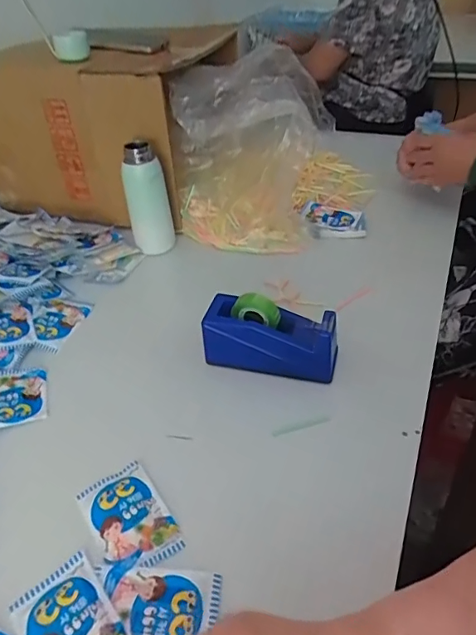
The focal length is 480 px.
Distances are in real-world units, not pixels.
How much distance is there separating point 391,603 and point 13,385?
17.85 inches

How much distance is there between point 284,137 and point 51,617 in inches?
26.82

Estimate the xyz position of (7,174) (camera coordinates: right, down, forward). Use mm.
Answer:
(-412, -256, 858)

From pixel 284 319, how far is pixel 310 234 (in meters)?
0.267

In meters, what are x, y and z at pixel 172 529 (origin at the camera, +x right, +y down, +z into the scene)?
(-0.057, 0.183, 0.413)

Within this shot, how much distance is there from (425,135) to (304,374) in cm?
45.9

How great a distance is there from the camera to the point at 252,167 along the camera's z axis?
83.4cm

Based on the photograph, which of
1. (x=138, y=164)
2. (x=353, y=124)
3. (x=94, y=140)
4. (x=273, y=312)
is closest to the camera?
(x=273, y=312)

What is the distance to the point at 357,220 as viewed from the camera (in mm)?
802

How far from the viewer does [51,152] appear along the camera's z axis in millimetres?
795

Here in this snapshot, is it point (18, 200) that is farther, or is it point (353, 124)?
point (353, 124)

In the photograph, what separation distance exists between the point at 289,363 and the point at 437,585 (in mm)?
275

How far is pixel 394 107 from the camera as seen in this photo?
4.640 ft

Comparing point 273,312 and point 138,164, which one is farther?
point 138,164

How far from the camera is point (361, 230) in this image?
77.4 centimetres

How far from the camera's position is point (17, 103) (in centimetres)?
75.2

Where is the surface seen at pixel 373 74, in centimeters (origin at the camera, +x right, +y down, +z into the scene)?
(38.3, -68.7, 135.3)

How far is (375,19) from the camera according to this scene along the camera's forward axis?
3.818 feet

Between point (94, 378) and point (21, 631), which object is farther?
point (94, 378)

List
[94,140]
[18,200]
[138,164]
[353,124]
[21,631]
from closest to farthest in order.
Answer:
[21,631] < [138,164] < [94,140] < [18,200] < [353,124]

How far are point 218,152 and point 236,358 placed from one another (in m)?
0.453

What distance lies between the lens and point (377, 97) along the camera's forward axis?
138.9cm

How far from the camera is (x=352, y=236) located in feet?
2.526
